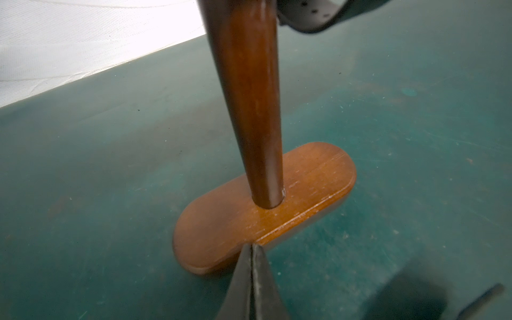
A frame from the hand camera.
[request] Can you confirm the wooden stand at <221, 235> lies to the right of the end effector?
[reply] no
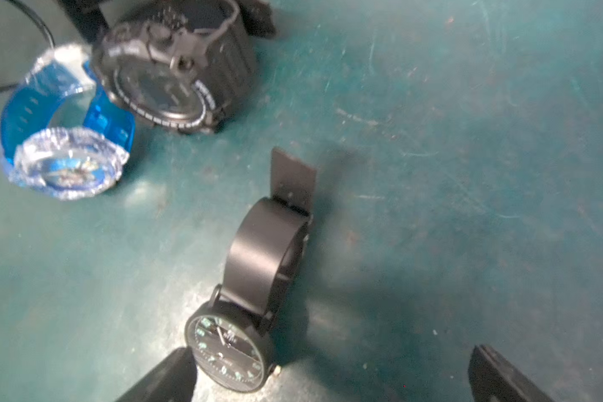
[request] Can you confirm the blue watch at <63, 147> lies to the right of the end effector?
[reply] no
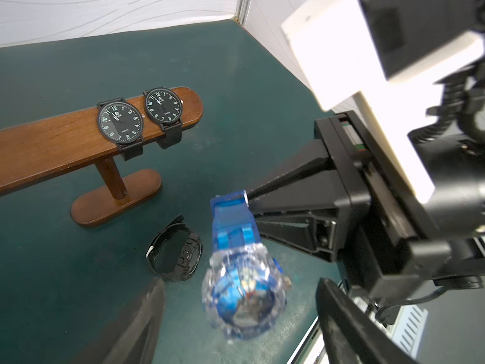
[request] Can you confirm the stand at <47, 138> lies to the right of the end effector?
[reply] no
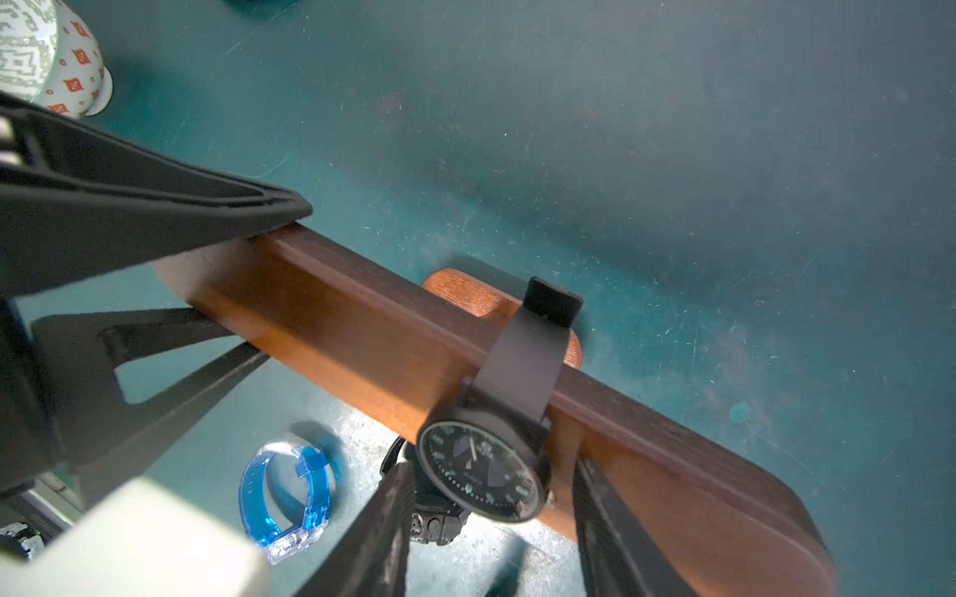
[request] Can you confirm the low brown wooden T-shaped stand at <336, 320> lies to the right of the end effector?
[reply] no
